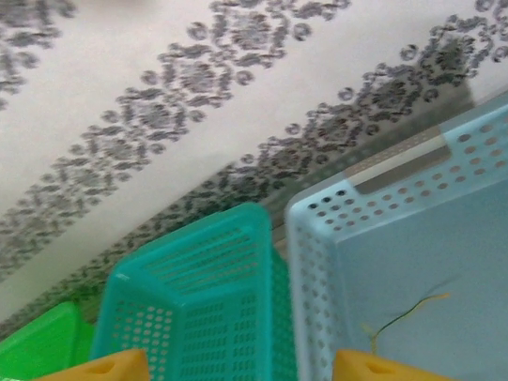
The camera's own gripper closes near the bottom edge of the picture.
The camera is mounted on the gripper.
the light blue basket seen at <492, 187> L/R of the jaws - Right
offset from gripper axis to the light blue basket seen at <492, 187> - Right: 21.7 cm / down: 3.1 cm
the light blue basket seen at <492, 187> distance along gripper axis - 22.7 cm
